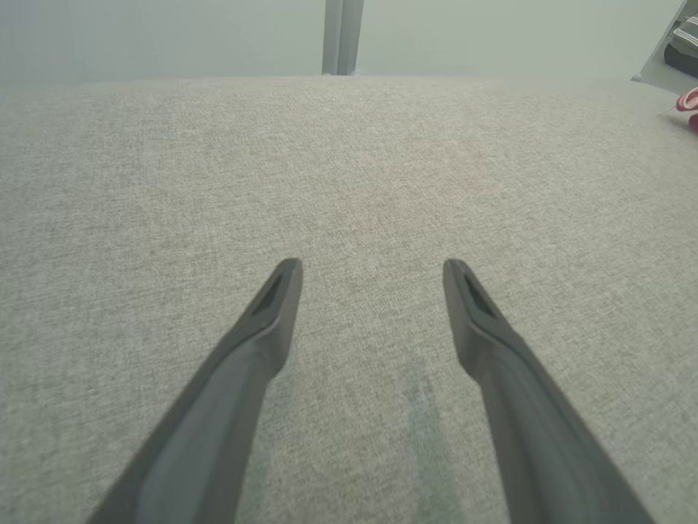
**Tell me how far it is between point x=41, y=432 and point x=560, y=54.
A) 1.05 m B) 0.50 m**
A) 1.05 m

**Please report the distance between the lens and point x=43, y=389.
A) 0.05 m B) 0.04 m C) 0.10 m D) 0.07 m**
C) 0.10 m

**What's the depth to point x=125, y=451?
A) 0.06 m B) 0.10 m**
B) 0.10 m

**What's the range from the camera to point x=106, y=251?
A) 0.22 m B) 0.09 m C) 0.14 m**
C) 0.14 m

